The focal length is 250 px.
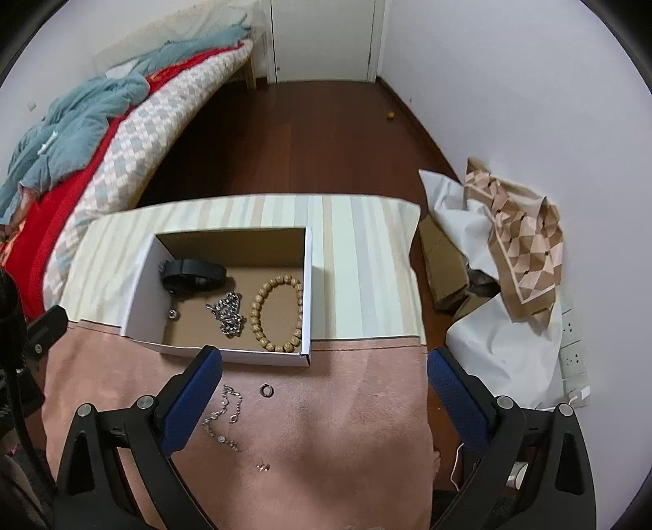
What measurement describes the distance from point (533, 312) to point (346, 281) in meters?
0.506

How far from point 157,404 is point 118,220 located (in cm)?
42.9

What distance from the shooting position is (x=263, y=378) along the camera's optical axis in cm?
22.8

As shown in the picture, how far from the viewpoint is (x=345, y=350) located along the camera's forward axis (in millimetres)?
244

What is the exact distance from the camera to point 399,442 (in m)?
0.199

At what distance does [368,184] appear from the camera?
0.978m

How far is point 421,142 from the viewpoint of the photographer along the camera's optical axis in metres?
1.179

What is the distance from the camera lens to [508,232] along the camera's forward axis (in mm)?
554

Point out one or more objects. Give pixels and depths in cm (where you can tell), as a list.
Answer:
- wooden bead bracelet (279, 314)
- white cardboard box (140, 294): 20.2 cm
- black band (193, 274)
- small stud (175, 314): 24.8 cm
- pink cloth (326, 427): 20.7 cm
- silver chain (230, 312)

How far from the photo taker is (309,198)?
33.9 cm

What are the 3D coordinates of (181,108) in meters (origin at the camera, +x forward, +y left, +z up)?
(0.570, 0.455, 0.537)

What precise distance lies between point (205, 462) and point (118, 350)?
6.83 inches

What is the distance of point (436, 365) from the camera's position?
0.310ft

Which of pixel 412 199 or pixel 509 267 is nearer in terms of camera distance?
pixel 509 267

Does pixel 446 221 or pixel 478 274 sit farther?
pixel 446 221

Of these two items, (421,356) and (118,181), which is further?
(118,181)

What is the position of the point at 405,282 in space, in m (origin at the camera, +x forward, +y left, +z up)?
(0.282, -0.094, -0.006)

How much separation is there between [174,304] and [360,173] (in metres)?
0.951
